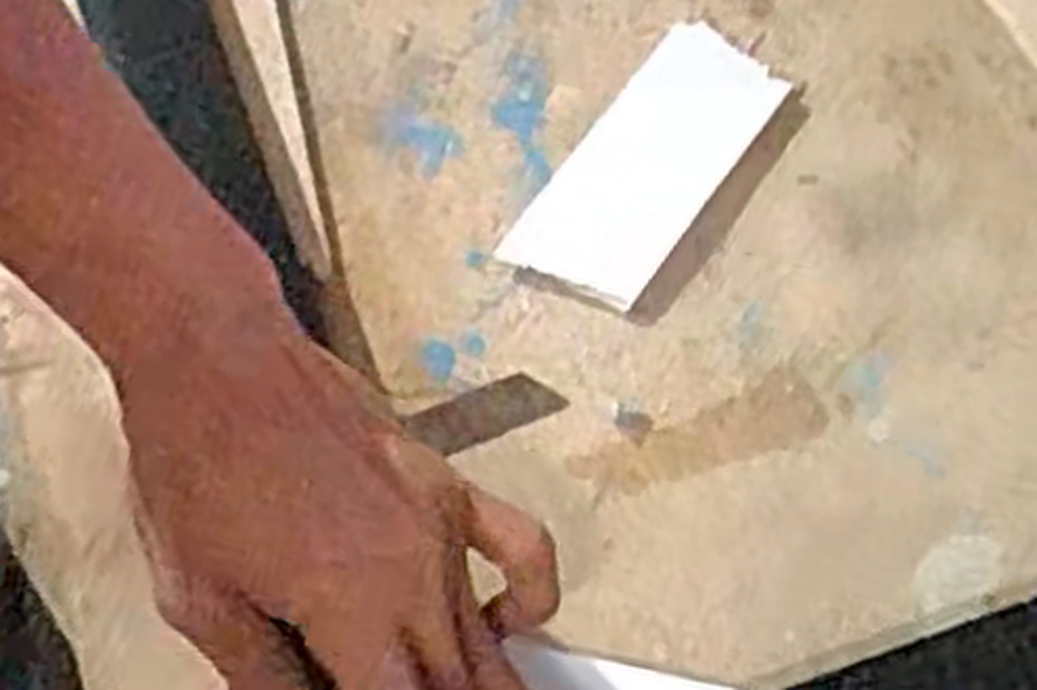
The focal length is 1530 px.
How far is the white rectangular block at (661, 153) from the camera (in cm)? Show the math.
Opposite edges: (736, 45), (559, 286)
Actual span ≈ 10.7 cm
Apparent span = √((736 - 559)² + (286 - 45)²) = 299 px
Distance from the camera = focal length × actual span / apparent span = 1530 × 10.7 / 299 = 54.8 cm
